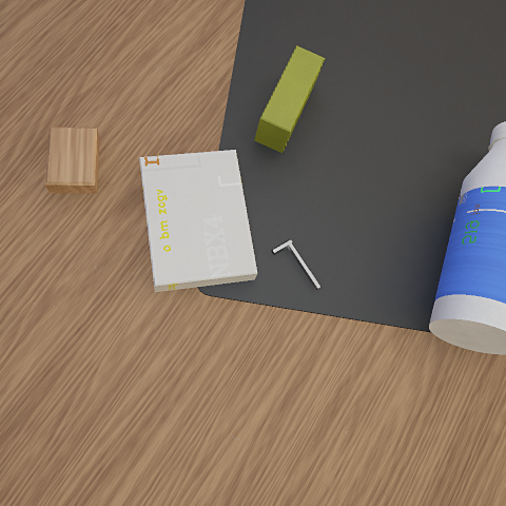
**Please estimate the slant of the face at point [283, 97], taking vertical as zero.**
90°

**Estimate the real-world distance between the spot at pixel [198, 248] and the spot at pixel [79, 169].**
88 mm

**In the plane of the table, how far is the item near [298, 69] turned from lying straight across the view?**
67°

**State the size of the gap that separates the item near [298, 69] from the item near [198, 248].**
21 mm

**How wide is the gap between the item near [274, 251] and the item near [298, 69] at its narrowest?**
63 mm

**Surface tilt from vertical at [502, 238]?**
73°

